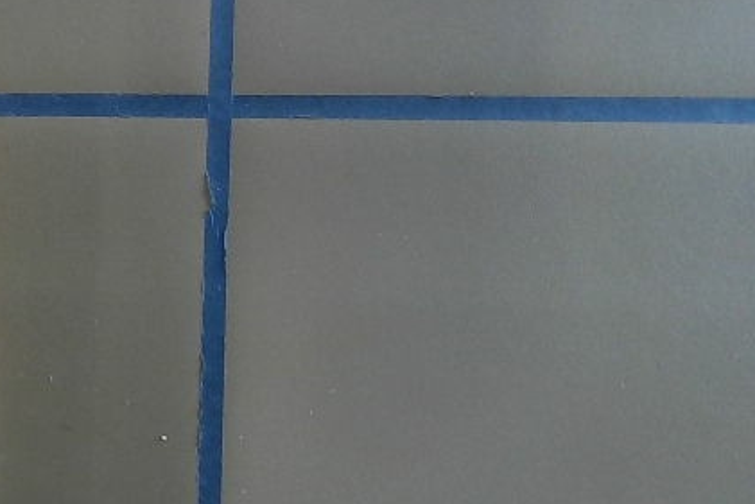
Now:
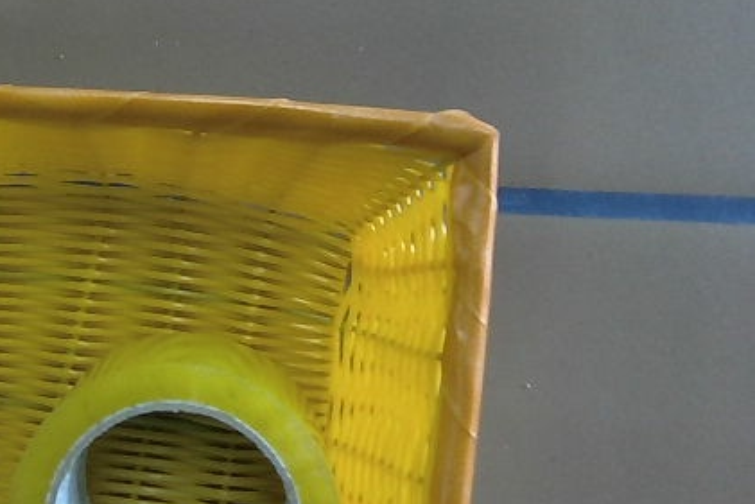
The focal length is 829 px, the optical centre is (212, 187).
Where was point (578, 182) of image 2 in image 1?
[0, 86]
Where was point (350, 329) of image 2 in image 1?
out of view
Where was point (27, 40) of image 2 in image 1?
out of view
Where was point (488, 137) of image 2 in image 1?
out of view
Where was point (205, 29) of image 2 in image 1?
out of view
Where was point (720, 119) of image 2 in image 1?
[116, 29]
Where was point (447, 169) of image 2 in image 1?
out of view
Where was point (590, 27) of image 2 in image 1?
out of view
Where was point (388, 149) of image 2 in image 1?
out of view
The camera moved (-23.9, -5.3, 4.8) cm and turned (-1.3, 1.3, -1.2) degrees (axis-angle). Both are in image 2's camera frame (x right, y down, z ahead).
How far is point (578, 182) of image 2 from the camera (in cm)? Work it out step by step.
Same point in image 1: (0, 86)
Lens distortion: small
Corrected for the turn = (0, 86) rotated by (1.3, -1.3, 1.2) degrees = (-18, 62)
Shift in x = -18 - 578 = -596 px
Pixels from centre = -18 - 212 = -230 px
Depth = (focal length * move right - pixels from centre * move ahead) / shift = (829 * (-23.9) - (-230) * 4.8) / (-596) = (-19813.1 - (-1104)) / (-596) = -18709.1 / (-596) = 31.4 cm
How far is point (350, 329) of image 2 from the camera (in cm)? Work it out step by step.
Same point in image 1: out of view, so can't triangulate
Estimated depth ~ 30.7 cm
